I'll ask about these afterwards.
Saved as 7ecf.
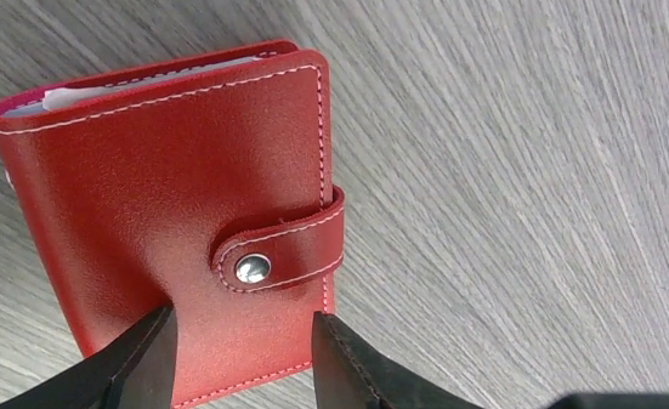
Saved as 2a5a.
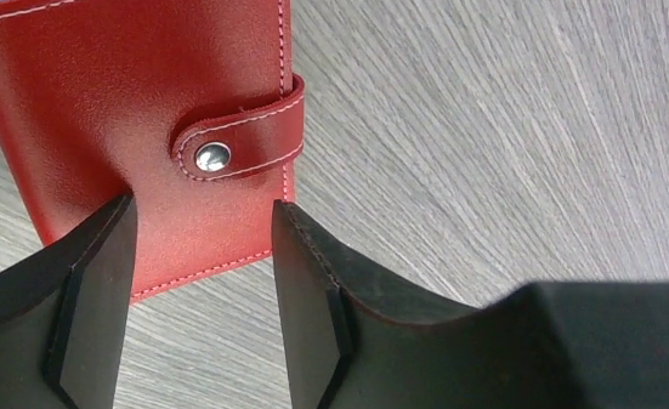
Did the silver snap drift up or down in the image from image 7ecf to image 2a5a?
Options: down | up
up
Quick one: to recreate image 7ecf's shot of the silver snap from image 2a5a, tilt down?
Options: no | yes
no
